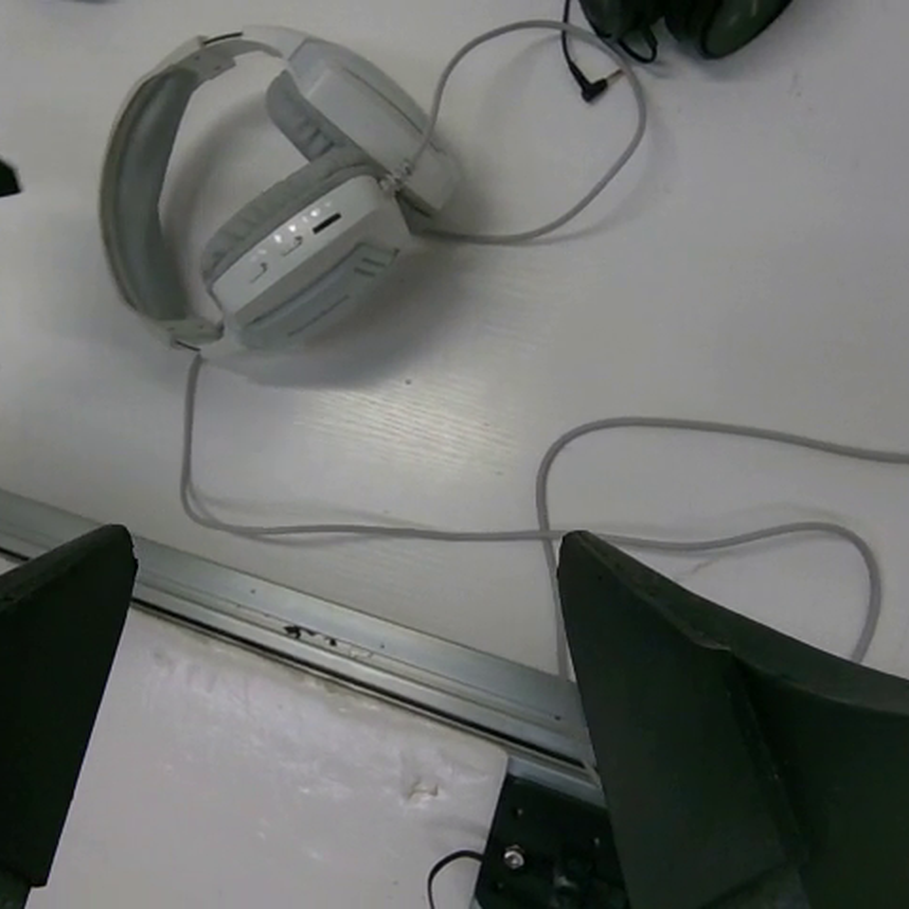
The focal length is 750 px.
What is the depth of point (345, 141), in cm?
37.1
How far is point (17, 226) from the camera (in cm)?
54.1
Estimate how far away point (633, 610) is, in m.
0.106
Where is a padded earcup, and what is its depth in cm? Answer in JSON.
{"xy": [322, 175], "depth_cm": 33.8}
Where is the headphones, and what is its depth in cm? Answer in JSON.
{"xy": [292, 264], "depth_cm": 34.3}
